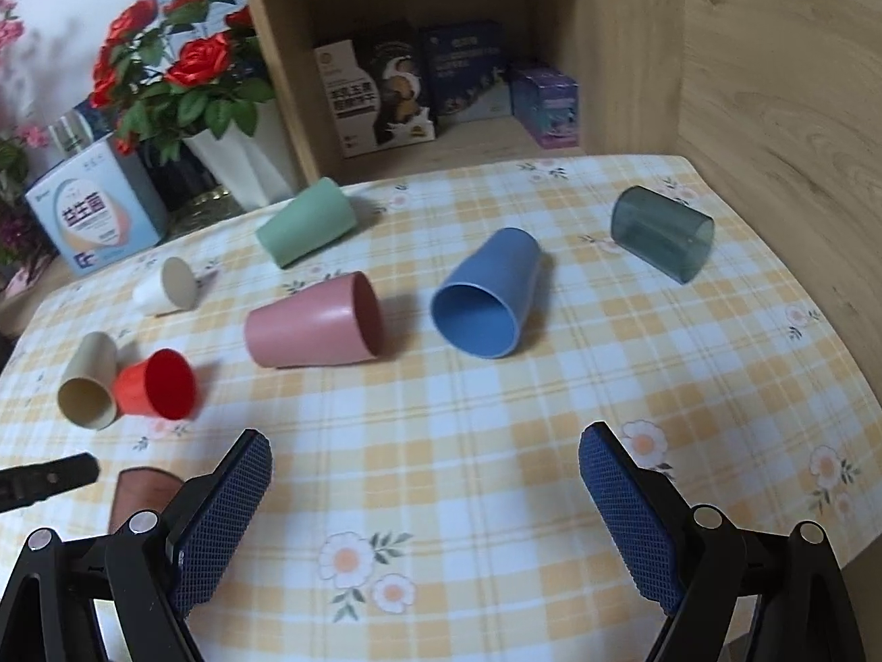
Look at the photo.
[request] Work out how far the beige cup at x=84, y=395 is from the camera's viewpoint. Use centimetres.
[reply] 34.9 centimeters
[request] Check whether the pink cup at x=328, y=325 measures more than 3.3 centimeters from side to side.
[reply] yes
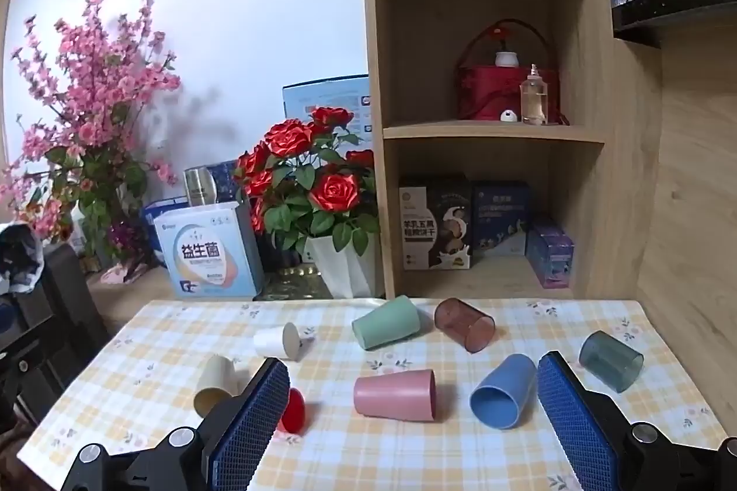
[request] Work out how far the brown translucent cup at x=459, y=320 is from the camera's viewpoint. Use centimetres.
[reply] 60.6 centimeters
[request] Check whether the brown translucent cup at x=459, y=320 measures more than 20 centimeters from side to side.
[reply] no
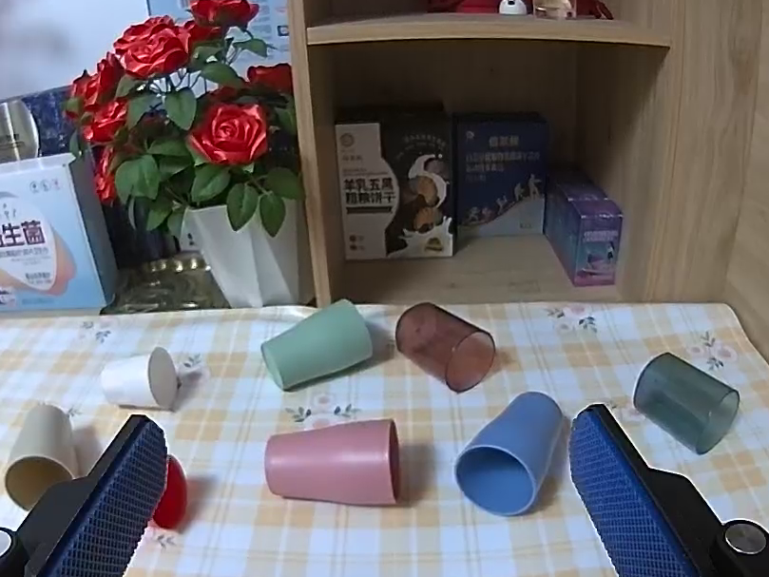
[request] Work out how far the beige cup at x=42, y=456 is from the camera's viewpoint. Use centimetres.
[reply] 43.5 centimeters
